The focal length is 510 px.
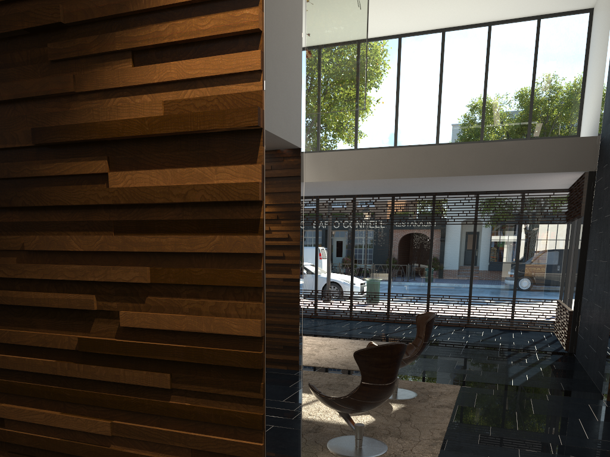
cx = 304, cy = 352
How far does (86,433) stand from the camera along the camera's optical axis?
178cm

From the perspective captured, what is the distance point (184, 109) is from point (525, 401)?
5027 millimetres

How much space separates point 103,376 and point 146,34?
1026 millimetres

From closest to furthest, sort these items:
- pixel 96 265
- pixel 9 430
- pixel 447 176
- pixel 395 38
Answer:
pixel 96 265, pixel 9 430, pixel 447 176, pixel 395 38

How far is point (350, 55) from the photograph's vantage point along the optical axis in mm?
2432

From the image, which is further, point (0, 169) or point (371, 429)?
point (371, 429)

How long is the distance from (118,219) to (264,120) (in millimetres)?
554

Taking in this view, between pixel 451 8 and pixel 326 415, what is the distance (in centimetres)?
854

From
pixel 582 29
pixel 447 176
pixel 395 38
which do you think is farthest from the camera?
pixel 395 38

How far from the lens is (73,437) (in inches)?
71.0

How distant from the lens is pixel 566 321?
860 centimetres

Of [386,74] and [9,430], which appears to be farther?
[386,74]

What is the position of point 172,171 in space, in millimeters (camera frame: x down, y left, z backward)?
(-521, 382, -1479)

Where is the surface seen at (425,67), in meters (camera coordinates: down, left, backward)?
(-5.78, -2.45, -10.44)

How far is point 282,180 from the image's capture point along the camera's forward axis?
4.97 feet

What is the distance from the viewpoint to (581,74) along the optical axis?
9.52m

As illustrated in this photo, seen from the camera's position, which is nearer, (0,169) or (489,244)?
(0,169)

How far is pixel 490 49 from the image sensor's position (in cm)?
997

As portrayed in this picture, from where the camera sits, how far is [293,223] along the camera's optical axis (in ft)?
5.31

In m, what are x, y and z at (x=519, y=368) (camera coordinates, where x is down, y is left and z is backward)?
(0.23, -2.99, -7.14)

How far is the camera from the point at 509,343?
357 inches

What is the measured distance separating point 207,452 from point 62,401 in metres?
0.59

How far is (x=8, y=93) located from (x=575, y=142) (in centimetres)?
828
